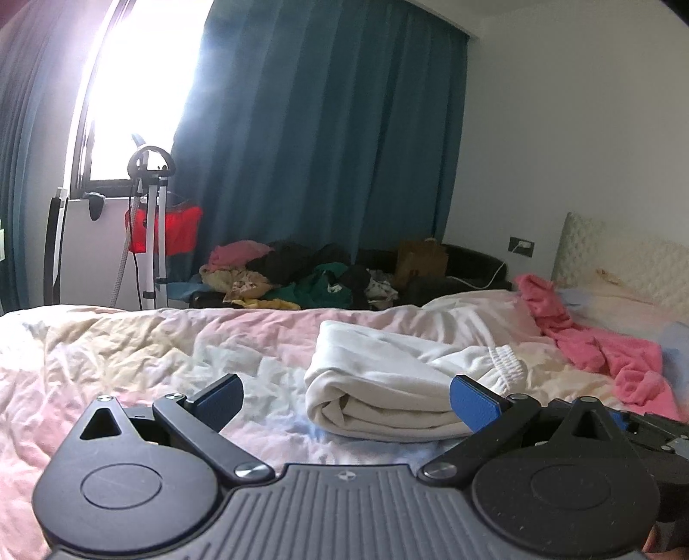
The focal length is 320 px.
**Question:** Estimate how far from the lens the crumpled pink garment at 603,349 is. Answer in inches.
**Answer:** Looks like 27.4 in.

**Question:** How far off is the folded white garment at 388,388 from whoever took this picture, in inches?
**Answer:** Estimated at 17.0 in.

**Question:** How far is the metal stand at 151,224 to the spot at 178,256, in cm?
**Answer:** That's roughly 38.7 cm.

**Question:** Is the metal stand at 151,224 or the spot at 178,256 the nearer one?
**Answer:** Going with the metal stand at 151,224.

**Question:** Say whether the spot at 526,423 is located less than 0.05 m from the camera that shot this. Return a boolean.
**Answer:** False

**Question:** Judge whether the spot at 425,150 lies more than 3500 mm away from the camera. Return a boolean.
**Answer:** False

